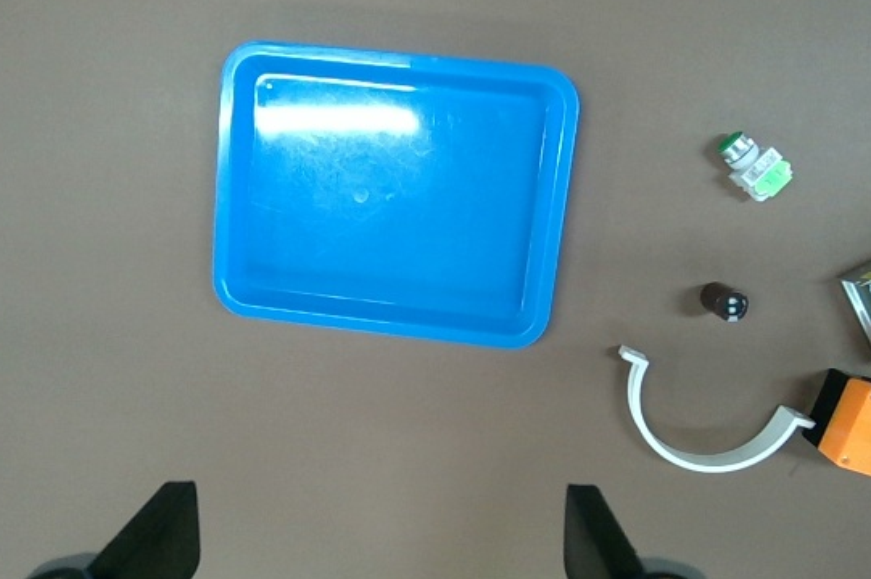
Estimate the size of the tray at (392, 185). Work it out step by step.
Actual size ≈ 33.2 cm
Edge pixels: (217, 176), (563, 210)
Size in pixels = √((563 − 217)² + (210 − 176)²) = 348 px
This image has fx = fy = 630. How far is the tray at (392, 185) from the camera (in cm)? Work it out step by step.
Distance from the camera = focal length × actual size / size in pixels = 630 × 33.2 / 348 = 60.1 cm
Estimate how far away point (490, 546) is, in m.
0.679
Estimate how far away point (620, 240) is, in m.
0.609
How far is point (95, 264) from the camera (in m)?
0.656
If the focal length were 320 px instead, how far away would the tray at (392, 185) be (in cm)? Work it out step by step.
Distance from the camera = focal length × actual size / size in pixels = 320 × 33.2 / 348 = 30.5 cm
